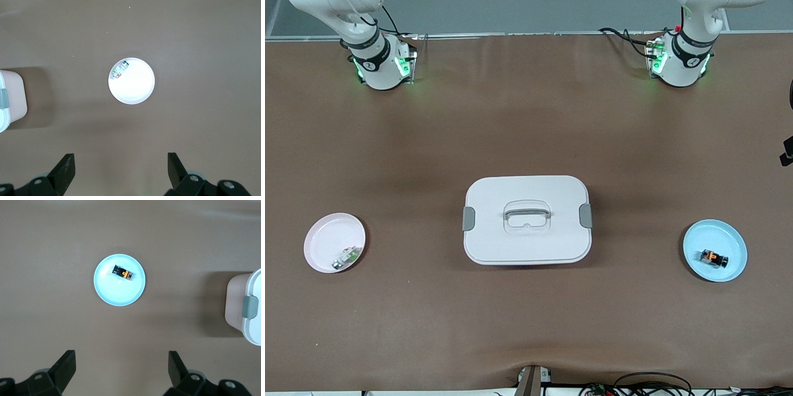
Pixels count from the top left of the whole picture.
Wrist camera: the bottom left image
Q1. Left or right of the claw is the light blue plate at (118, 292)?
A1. left

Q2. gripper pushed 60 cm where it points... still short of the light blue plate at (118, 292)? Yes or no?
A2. no

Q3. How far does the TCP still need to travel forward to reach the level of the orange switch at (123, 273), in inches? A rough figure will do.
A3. 15

